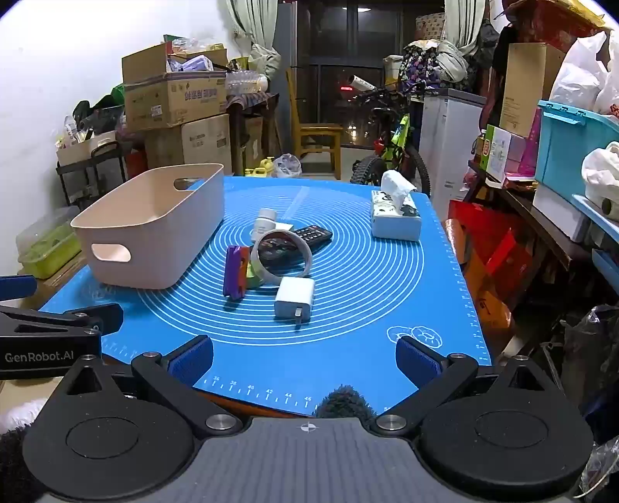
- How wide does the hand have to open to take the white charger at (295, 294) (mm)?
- About 46 mm
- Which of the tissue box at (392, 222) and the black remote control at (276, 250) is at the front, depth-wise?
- The black remote control
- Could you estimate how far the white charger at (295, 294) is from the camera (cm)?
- About 35.4 cm
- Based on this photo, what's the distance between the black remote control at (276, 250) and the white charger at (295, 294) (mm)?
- About 97 mm
